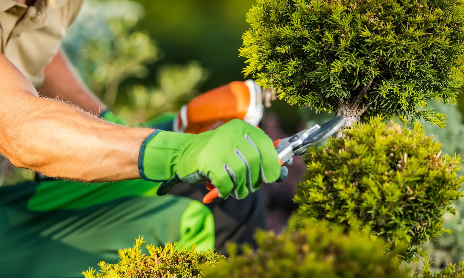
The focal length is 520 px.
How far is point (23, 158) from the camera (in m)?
0.590
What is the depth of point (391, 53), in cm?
53.0
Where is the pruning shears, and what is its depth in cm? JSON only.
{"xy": [282, 149], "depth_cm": 55.1}
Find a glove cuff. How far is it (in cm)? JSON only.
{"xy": [161, 154], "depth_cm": 55.9}
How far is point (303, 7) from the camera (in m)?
0.530
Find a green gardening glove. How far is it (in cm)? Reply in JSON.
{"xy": [212, 158], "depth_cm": 53.0}
